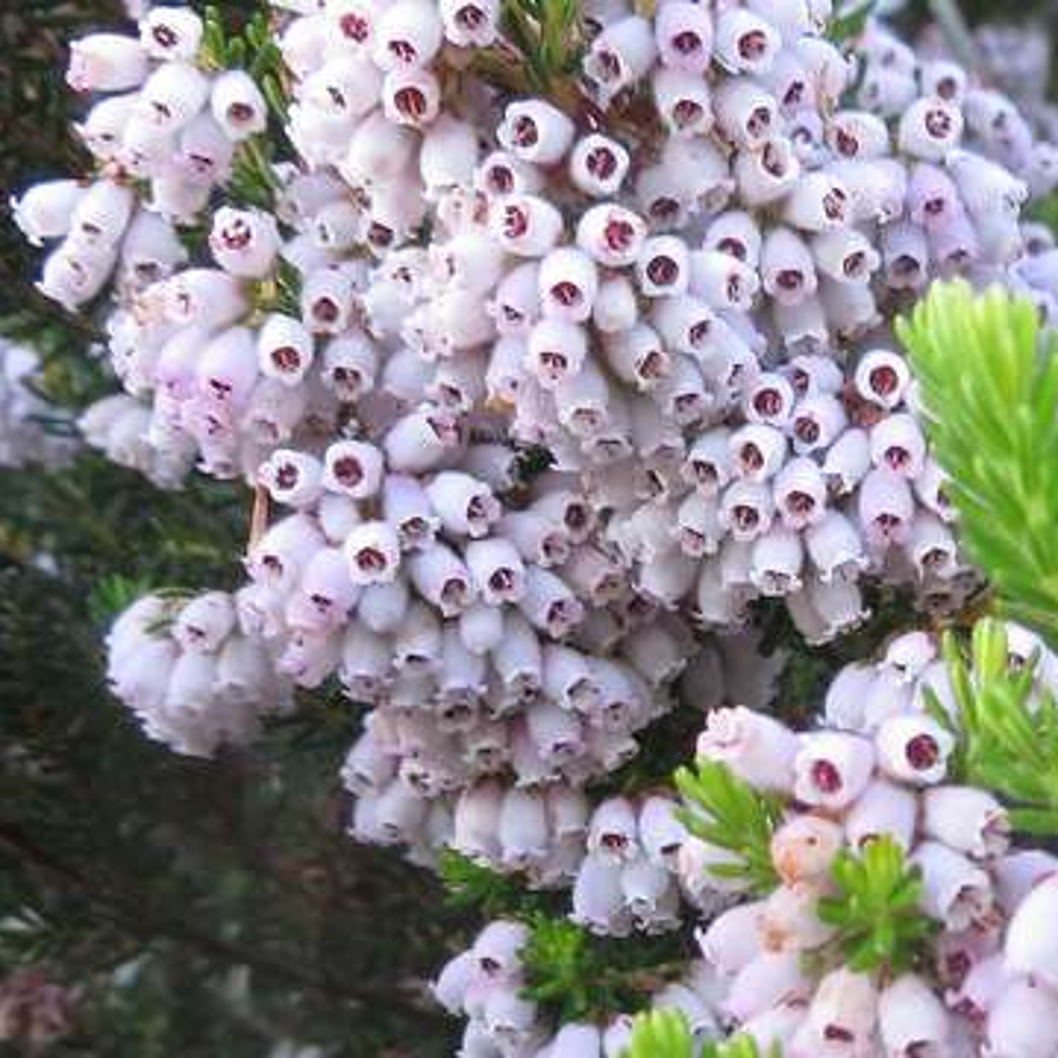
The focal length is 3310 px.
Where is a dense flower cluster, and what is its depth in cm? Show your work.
Position in the image: (195, 671)
Opposite edges: (116, 621), (274, 715)
Size in pixels = sqrt((274 - 116)**2 + (715 - 621)**2) = 184 px
Real size ~ 2.0 cm
Distance from the camera = focal length * real size / size in pixels = 3310 * 2.0 / 184 = 36.0 cm
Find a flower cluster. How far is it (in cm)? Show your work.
Position in the image: (145, 151)
Opposite edges: (69, 307), (201, 22)
Size in pixels = sqrt((201 - 69)**2 + (307 - 22)**2) = 314 px
Real size ~ 3.2 cm
Distance from the camera = focal length * real size / size in pixels = 3310 * 3.2 / 314 = 33.7 cm
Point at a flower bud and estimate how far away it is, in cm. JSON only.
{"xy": [1041, 933], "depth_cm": 24.7}
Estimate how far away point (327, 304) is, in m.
0.321
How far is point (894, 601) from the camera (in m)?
0.337
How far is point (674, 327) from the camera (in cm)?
30.3
